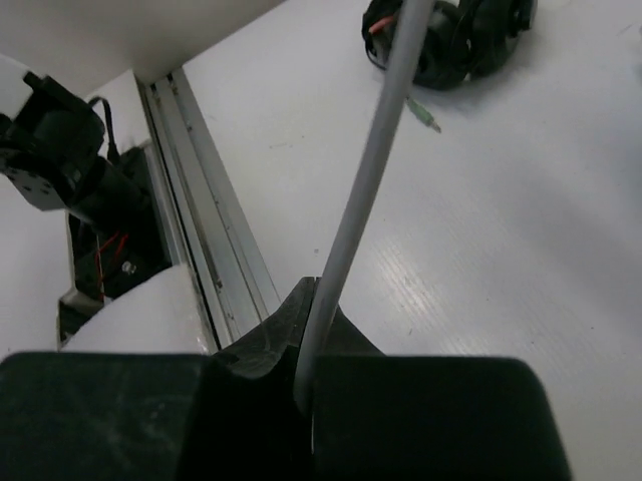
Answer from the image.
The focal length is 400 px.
1. Depth reading at the point at 92,125? No need to be exact. Write numbers in words.
Thirty-four centimetres.
2. nearer the camera? the point at 181,156 or the point at 605,323
The point at 605,323.
3. Work out how far the point at 42,329 is from the camera's viewpoint. No need to be exact. Write numbers in words.
Thirty-nine centimetres.
4. distance from the point at 273,302 to the point at 605,323? No need to be exact. Write numbers in words.
Twenty-three centimetres.
5. Out of the point at 559,298 and the point at 39,147, which one is the farther away?
The point at 39,147.
6. The point at 273,302 closer than 20 centimetres to the lens? Reply YES or NO.
NO.
